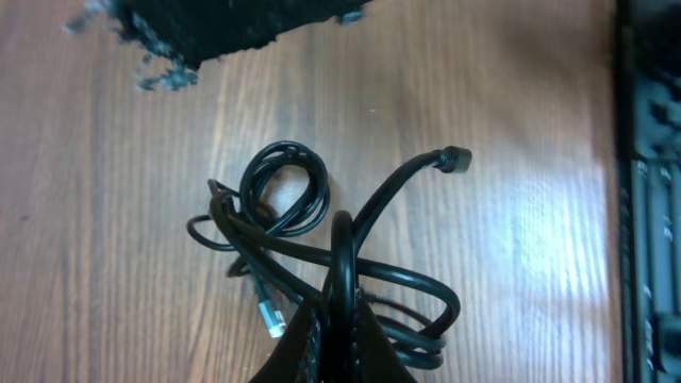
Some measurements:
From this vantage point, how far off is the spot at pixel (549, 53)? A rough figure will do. 0.33 m.
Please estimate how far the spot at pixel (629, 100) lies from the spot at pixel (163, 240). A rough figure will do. 0.43 m.
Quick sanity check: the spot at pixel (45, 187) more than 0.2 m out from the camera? Yes.
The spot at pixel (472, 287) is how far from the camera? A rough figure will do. 0.30 m.
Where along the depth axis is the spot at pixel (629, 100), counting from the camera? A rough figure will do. 0.30 m.
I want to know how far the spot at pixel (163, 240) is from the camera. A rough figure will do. 0.30 m.
